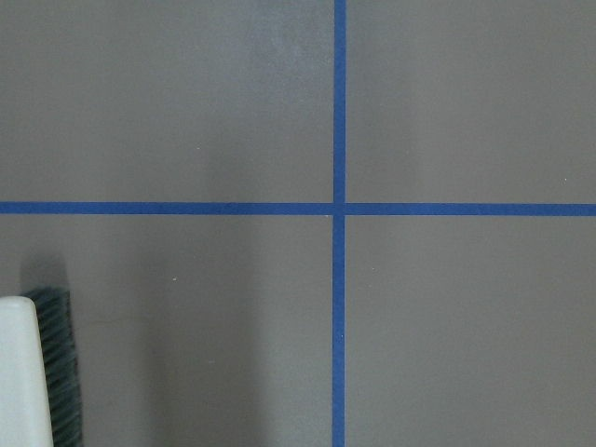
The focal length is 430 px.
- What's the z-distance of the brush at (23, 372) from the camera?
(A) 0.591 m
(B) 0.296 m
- B
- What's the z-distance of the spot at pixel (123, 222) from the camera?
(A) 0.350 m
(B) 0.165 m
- A
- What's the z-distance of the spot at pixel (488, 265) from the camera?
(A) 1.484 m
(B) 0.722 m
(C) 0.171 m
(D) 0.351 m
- D
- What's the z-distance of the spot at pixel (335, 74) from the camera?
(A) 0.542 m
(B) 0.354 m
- B
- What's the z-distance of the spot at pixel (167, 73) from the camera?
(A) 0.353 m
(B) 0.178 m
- A
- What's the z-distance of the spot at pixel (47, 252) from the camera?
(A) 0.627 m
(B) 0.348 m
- B
